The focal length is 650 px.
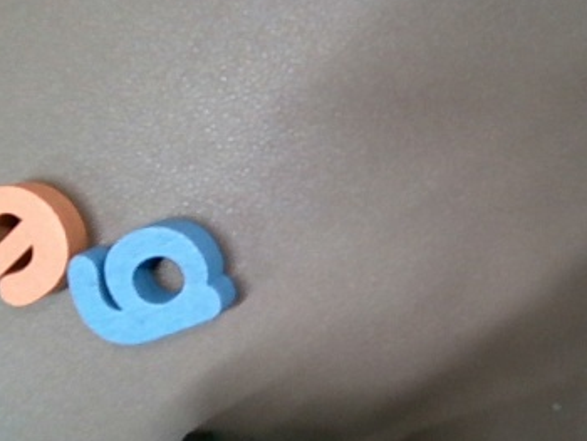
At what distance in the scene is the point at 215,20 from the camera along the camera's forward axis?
136 millimetres

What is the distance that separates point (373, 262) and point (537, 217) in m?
0.04

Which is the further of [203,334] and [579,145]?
[203,334]

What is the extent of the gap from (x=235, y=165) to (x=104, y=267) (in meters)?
0.04

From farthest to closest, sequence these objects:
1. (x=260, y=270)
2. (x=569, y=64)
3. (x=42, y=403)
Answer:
(x=42, y=403), (x=260, y=270), (x=569, y=64)

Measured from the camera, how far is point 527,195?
12.6 cm

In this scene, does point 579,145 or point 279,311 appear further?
point 279,311

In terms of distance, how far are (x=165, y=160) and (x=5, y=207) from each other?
0.04 meters

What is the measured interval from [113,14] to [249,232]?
0.05 m

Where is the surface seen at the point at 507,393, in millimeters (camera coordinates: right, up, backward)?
(46, -37, -134)

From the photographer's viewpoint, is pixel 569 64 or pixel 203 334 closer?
pixel 569 64

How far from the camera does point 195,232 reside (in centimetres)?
14.1

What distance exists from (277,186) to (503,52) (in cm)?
5.3

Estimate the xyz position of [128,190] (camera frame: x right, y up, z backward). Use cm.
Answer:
(-3.6, 0.7, -14.7)

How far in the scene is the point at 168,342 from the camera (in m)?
0.15

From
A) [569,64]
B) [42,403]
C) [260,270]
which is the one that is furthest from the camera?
[42,403]

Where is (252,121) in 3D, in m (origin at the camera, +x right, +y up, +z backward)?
(-0.008, 0.021, -0.138)

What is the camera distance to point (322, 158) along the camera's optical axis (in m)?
0.14

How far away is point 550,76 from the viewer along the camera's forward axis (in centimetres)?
12.1

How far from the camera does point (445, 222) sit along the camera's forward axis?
0.13 metres

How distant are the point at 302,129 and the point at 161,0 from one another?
0.04 m

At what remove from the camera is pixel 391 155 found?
0.13 meters

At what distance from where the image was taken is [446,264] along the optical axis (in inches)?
5.22
